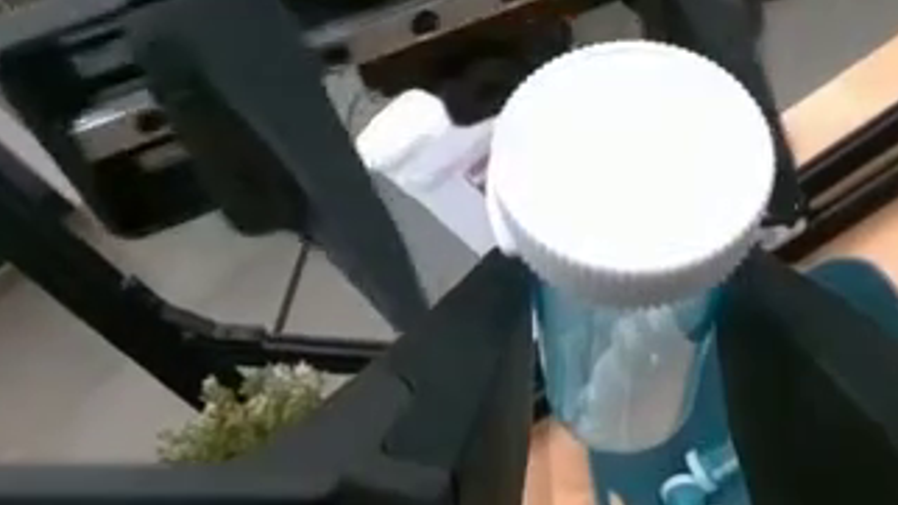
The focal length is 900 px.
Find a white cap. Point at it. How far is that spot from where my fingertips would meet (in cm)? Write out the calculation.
Where the fingertips would meet: pixel (618, 278), depth ≈ 10.9 cm
White cap: pixel (634, 146), depth ≈ 8.2 cm
Forward = object depth − fingertip depth = 8.2 − 10.9 = -2.7 cm
Right of the fingertips ≈ -0.1 cm
Down from the fingertips ≈ -1.7 cm
Total distance = √(forward² + right² + down²) = √((-2.7)² + (-0.1)² + (-1.7)²) = 3.2 cm
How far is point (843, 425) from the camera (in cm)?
6.9
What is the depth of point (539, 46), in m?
0.218
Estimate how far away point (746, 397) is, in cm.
9.1
